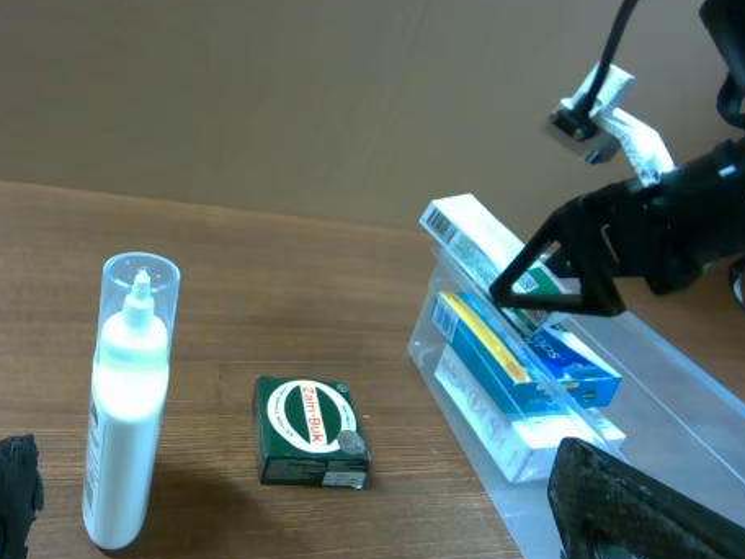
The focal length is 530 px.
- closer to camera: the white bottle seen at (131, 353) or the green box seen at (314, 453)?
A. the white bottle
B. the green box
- A.
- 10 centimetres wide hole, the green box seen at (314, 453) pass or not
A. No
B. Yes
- B.
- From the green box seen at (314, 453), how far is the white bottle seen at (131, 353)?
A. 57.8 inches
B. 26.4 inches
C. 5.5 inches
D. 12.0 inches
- C.
